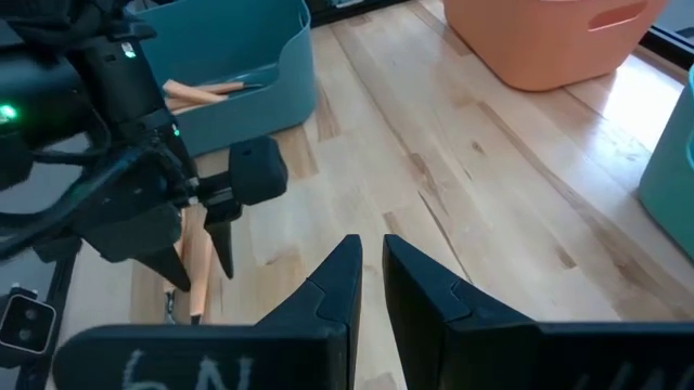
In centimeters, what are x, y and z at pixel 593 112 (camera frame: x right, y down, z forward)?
(27.9, -8.9, 39.3)

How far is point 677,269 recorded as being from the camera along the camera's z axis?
0.276 metres

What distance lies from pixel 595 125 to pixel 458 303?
41.5cm

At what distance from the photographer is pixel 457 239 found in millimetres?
321

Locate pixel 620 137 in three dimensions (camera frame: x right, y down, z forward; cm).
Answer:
(28.8, -5.7, 36.6)

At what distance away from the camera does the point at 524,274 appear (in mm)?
292

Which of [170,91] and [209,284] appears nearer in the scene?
[209,284]

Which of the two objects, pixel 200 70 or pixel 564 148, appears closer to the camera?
pixel 564 148

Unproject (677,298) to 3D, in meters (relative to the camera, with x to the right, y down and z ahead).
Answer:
(0.249, 0.080, 0.263)

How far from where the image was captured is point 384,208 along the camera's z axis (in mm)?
354

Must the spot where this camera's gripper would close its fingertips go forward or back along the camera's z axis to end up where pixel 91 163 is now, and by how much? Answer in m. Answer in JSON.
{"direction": "forward", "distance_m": 0.100}

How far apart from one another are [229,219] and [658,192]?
1.137ft

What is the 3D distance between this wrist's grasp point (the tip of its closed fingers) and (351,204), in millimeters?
255

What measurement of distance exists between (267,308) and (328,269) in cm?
24.9

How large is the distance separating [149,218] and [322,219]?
178mm

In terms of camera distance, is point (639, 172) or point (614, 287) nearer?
point (614, 287)

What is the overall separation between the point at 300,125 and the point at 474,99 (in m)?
0.219

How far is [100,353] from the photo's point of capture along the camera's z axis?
0.110 ft

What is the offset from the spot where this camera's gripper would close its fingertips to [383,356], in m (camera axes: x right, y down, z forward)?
(0.019, 0.107, 0.159)

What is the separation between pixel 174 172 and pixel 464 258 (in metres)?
0.240

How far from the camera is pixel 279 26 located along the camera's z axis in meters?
0.499

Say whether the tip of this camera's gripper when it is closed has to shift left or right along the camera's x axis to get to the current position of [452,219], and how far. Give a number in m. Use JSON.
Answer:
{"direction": "right", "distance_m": 0.091}

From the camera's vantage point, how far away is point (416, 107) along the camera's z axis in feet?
1.449

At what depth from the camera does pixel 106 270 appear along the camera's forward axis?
35.4 centimetres

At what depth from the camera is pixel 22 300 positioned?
11.61 inches

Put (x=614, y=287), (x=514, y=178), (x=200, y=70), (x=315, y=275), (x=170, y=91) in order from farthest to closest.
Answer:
1. (x=200, y=70)
2. (x=170, y=91)
3. (x=514, y=178)
4. (x=614, y=287)
5. (x=315, y=275)

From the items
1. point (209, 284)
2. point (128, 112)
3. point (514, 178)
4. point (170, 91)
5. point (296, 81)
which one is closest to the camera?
point (128, 112)
